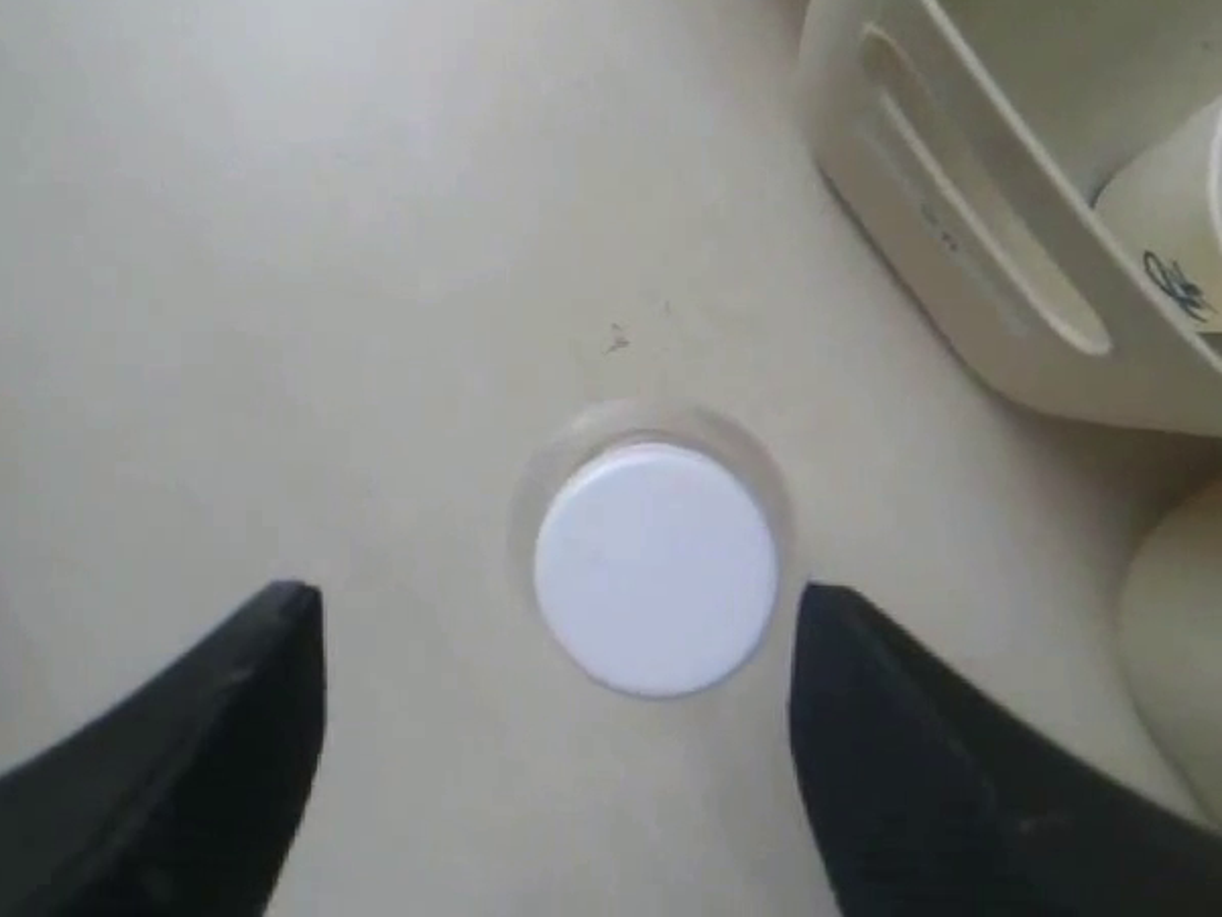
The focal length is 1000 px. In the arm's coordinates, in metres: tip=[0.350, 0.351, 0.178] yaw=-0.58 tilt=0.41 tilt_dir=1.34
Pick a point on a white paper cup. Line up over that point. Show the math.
White paper cup: pixel (1162, 206)
Where the gripper would land: (594, 598)
Offset right in the picture ~ 0.124 m
Offset up in the picture ~ 0.080 m
Picture right, in the arm's axes = (cos(yaw), sin(yaw)) = (cos(-0.58), sin(-0.58)) = (0.836, -0.548)
Picture up, in the arm's axes = (-sin(yaw), cos(yaw)) = (0.548, 0.836)
Move = offset right * picture right + offset up * picture up = 0.124 * (0.836, -0.548) + 0.080 * (0.548, 0.836) = (0.148, -0.001) m
Target = tip + move = (0.350, 0.351) + (0.148, -0.001) = (0.498, 0.350) m
Length of the move = sqrt(0.148**2 + (-0.001)**2) = 0.148 m
Lined up before the move (within 0.02 m)? 0.148 >= 0.02, so no
